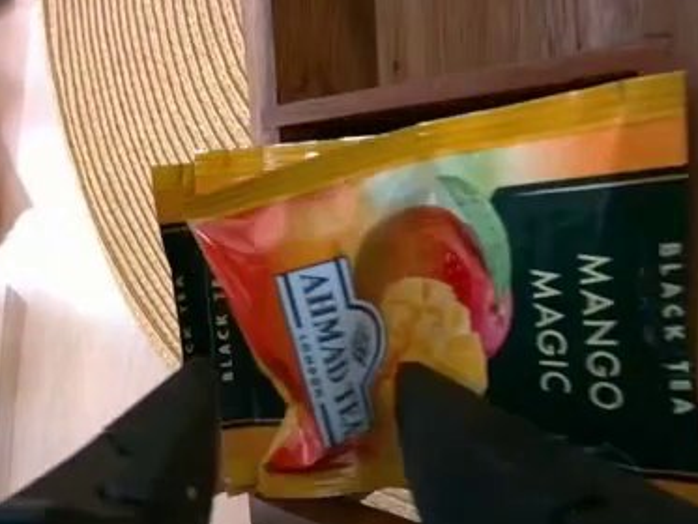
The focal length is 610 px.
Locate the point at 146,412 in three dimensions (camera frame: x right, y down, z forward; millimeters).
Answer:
(-27, 20, 79)

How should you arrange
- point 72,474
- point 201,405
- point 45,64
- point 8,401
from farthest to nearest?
point 8,401 → point 45,64 → point 201,405 → point 72,474

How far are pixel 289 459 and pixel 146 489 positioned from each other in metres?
0.054

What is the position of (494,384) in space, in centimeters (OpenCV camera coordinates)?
(2.3, 1.9, 10.0)

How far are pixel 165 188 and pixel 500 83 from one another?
6.0 cm

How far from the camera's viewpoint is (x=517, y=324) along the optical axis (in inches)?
3.84

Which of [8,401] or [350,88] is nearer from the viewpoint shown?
[350,88]

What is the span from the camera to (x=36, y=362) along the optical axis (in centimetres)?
30.1

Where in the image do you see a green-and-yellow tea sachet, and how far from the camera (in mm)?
[442,294], 102 mm

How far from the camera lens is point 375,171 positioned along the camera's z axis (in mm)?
102

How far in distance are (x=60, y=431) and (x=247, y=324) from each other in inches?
9.51

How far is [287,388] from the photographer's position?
109 millimetres

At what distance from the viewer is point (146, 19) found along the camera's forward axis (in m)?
0.212

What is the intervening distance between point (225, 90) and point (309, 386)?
0.122 metres

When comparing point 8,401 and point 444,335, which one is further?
point 8,401

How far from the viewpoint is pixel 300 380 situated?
0.108 m

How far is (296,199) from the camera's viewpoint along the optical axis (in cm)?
10.5

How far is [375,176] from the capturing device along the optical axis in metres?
0.102
